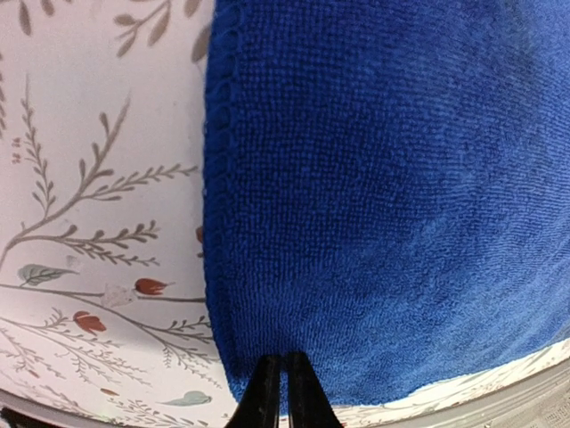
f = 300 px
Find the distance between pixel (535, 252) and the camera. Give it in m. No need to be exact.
Roughly 0.08 m from the viewpoint.

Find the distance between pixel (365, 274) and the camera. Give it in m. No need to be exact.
Roughly 0.07 m from the viewpoint.

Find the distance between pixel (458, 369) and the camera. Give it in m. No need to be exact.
Roughly 0.12 m from the viewpoint.

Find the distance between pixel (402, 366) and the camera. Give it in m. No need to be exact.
Roughly 0.10 m from the viewpoint.

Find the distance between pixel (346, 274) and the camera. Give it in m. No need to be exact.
Roughly 0.07 m from the viewpoint.

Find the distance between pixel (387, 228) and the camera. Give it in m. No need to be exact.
Roughly 0.07 m from the viewpoint.

